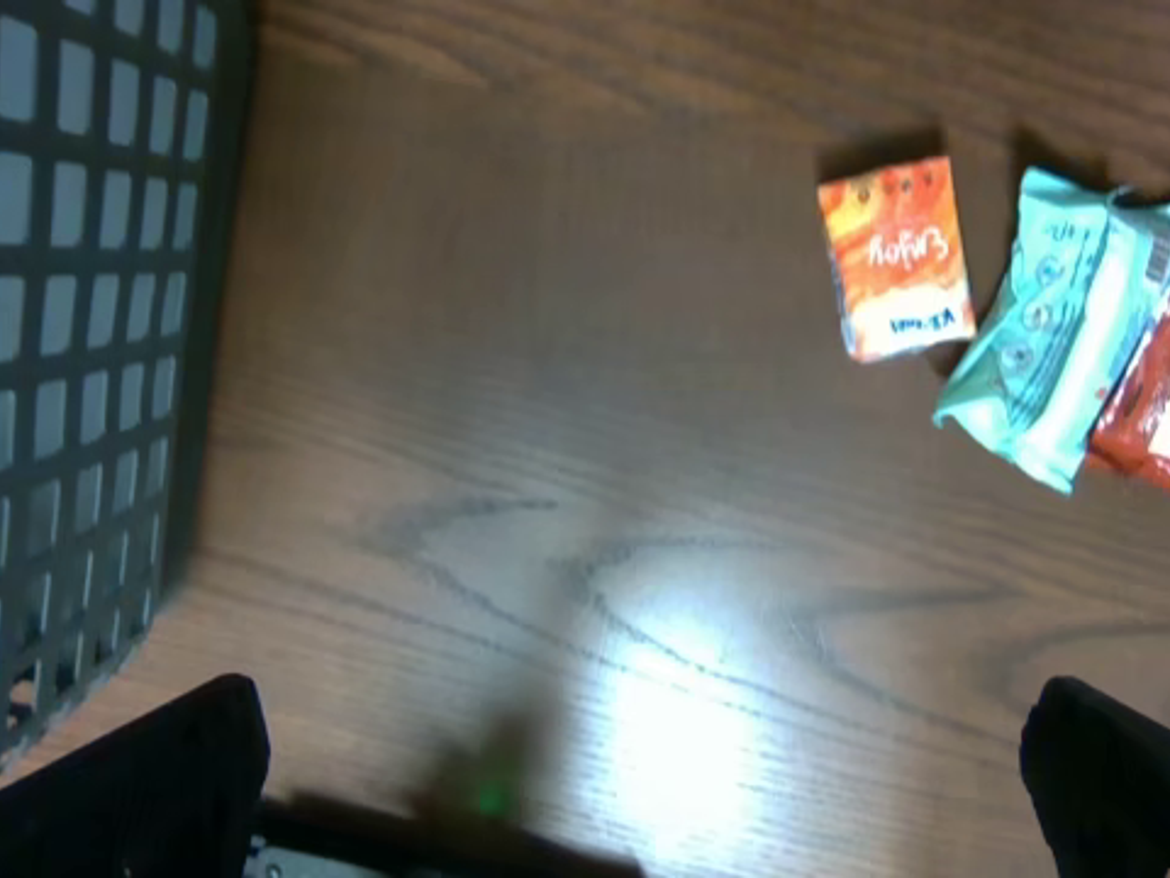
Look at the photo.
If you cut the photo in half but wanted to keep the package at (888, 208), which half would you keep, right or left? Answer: right
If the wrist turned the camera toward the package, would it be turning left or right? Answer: right
